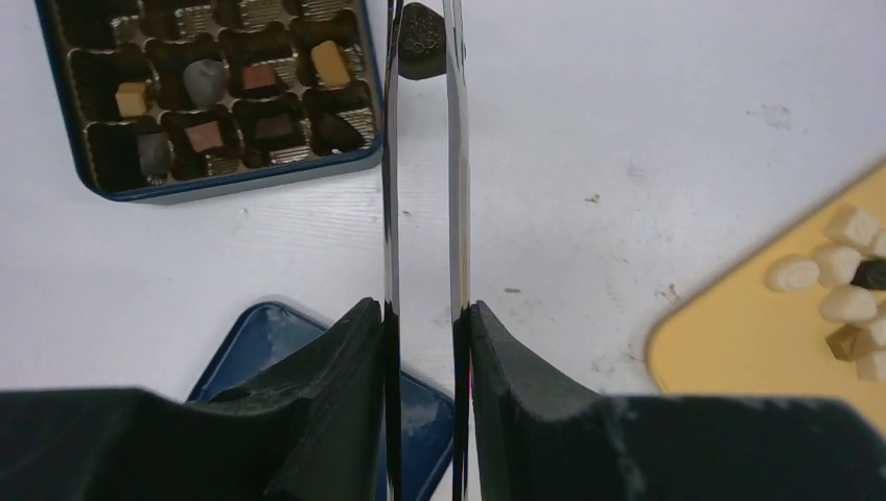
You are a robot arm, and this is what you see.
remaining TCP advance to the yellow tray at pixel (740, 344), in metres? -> 0.090 meters.
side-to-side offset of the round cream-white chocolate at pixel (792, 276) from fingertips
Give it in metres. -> 0.272 meters to the right.
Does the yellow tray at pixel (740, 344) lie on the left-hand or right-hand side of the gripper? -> Right.
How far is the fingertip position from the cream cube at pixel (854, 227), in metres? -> 0.371 meters.
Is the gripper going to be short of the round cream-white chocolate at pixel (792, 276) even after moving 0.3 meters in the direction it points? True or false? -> False.
